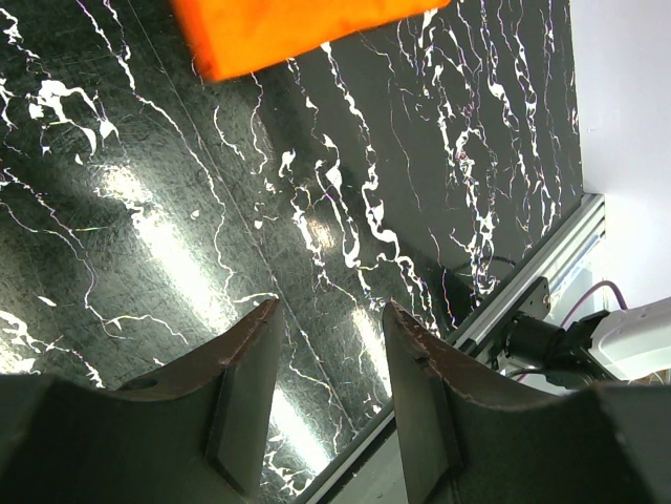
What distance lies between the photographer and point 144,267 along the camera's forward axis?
269 mm

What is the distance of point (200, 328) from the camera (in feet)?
0.989

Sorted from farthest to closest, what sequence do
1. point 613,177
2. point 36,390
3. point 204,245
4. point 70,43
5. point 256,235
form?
point 613,177
point 256,235
point 204,245
point 70,43
point 36,390

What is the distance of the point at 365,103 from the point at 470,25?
0.162 meters

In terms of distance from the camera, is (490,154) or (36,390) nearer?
(36,390)

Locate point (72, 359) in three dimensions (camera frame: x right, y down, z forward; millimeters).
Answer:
(-166, 65, 254)

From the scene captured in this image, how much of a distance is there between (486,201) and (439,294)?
12.7cm

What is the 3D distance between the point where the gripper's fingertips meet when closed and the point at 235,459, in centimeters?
6.9

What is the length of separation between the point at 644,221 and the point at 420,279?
486 millimetres

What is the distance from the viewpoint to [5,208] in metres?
0.220

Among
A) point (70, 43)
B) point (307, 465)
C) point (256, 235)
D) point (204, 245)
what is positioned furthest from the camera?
point (307, 465)

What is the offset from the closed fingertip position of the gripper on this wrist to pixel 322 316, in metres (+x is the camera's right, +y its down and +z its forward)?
(-0.011, 0.035, 0.220)

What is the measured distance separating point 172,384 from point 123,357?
23.6 cm

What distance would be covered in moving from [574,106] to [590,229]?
0.223 metres

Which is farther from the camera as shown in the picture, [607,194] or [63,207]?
[607,194]

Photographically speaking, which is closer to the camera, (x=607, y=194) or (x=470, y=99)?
(x=470, y=99)

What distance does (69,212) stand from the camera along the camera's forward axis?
238mm

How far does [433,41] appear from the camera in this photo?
0.385 meters

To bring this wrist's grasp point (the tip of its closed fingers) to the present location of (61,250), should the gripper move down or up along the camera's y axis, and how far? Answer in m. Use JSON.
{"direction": "up", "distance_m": 0.023}

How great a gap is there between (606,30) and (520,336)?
1.387 feet

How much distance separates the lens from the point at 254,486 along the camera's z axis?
0.111 metres

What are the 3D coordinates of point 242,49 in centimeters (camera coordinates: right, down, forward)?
(-6.0, -13.2, 26.0)

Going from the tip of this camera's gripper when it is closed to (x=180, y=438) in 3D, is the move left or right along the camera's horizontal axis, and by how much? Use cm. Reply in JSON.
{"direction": "left", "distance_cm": 2.1}

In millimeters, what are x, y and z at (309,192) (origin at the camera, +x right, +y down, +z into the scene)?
(-22, -52, 335)

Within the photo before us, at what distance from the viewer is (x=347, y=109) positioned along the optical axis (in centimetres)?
34.1

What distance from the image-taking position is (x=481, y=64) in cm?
43.3

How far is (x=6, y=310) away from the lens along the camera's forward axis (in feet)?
0.751
